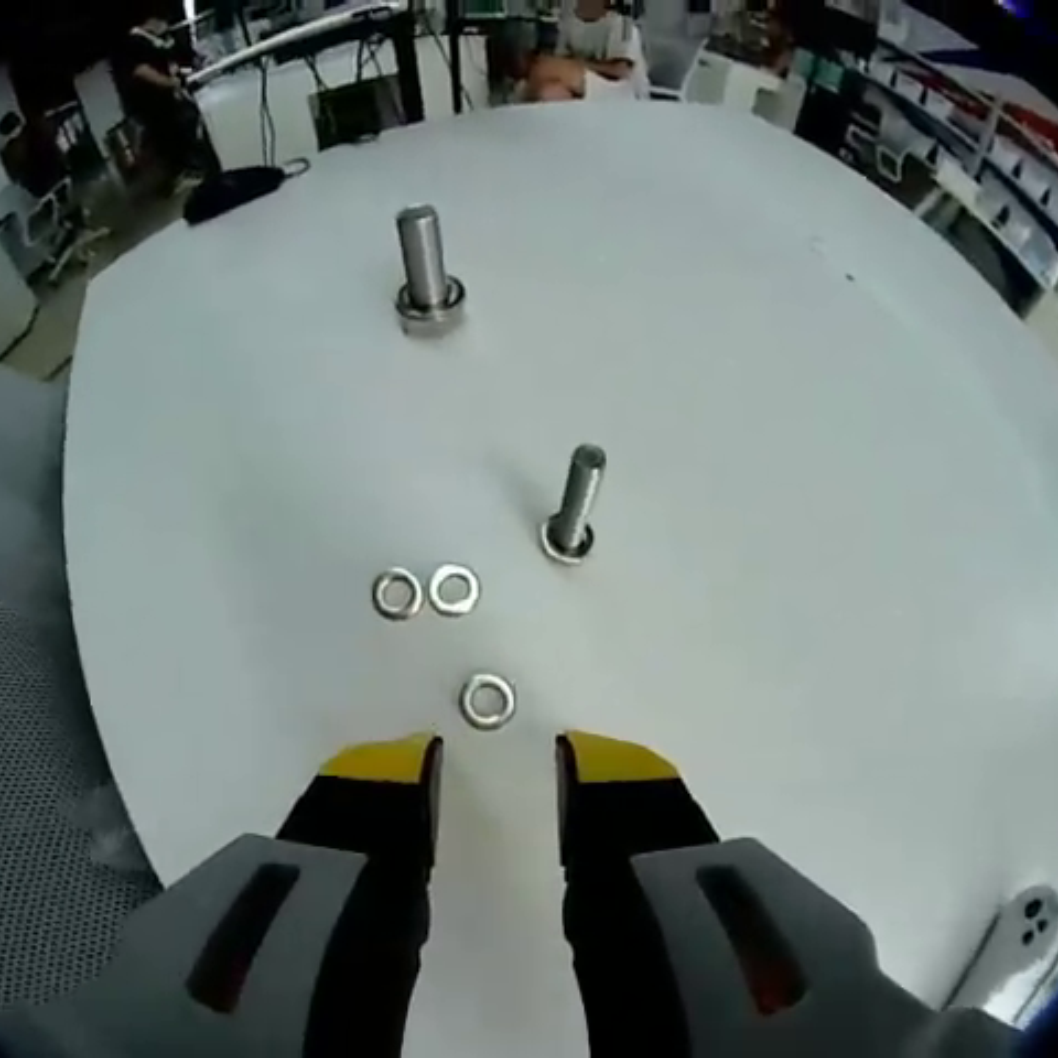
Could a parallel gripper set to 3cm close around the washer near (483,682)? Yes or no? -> yes
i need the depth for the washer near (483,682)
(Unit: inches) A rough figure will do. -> 6
